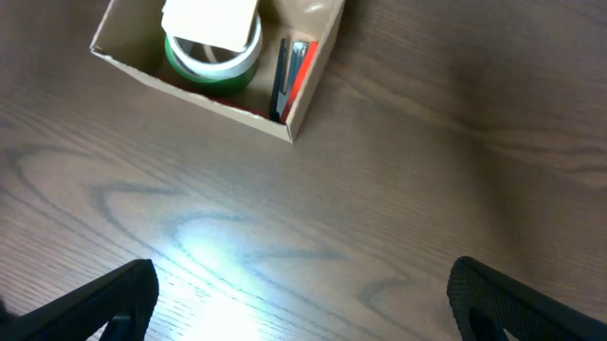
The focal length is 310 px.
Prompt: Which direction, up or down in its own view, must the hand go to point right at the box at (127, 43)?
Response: up

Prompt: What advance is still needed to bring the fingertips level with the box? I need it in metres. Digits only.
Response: 0.25

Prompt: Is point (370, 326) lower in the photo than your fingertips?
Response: yes

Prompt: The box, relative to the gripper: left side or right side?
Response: left

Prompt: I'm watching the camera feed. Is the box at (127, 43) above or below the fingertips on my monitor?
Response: above

